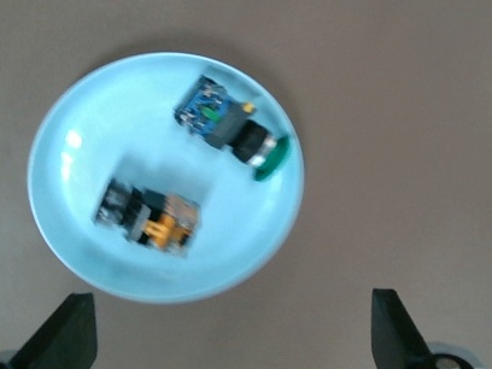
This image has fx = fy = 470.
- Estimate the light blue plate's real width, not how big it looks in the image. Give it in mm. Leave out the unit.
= 185
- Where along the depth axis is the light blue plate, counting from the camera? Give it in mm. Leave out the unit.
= 320
